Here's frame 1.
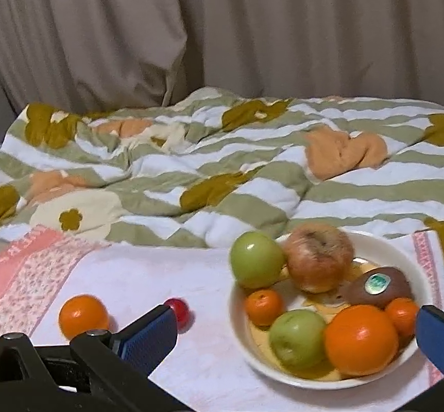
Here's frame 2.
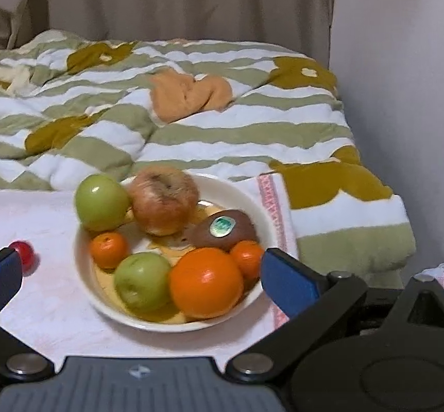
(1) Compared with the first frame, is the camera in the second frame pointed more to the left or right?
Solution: right
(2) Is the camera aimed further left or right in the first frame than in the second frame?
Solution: left
